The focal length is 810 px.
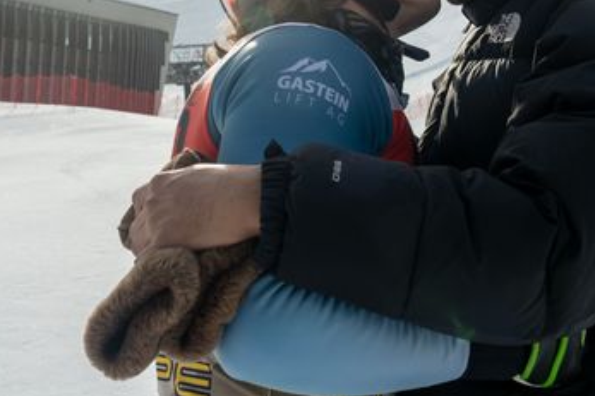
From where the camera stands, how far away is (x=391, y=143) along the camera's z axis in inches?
56.4

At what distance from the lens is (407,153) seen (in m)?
1.48

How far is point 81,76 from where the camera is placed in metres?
38.4

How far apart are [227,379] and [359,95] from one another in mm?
579

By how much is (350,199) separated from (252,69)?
443 millimetres

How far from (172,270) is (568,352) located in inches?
24.7

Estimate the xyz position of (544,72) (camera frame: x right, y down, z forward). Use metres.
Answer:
(0.35, -0.18, 1.12)

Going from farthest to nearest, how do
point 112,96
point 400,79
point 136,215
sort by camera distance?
point 112,96, point 400,79, point 136,215

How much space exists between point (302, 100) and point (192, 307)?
37 centimetres

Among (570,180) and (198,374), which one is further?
(198,374)

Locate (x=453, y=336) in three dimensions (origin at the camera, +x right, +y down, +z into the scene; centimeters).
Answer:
(21, 18, 108)

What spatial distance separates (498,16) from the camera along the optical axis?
139 cm

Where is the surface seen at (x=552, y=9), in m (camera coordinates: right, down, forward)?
(0.40, -0.30, 1.23)

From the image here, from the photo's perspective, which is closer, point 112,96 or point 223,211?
point 223,211

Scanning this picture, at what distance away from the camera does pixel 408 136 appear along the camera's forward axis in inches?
59.0

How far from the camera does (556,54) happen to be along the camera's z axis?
1.10 metres

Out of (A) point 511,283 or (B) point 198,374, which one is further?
(B) point 198,374

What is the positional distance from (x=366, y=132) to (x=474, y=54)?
0.30m

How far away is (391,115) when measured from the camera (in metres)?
1.44

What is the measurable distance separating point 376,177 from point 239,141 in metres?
0.33

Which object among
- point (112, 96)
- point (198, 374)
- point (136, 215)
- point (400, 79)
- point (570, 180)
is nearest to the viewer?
point (570, 180)

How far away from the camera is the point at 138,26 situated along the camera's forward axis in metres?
40.1

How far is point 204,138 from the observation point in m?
1.47
